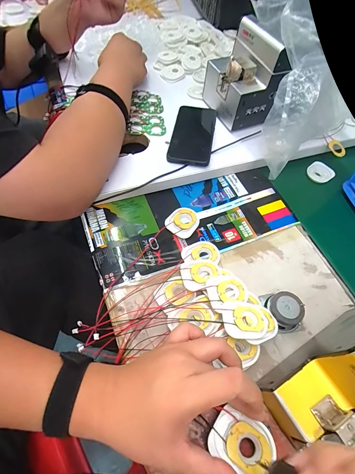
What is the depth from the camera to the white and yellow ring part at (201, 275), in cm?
36.7
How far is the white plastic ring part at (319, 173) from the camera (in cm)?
53.0
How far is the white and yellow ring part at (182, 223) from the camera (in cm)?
42.8
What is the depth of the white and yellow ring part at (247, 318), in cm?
32.2
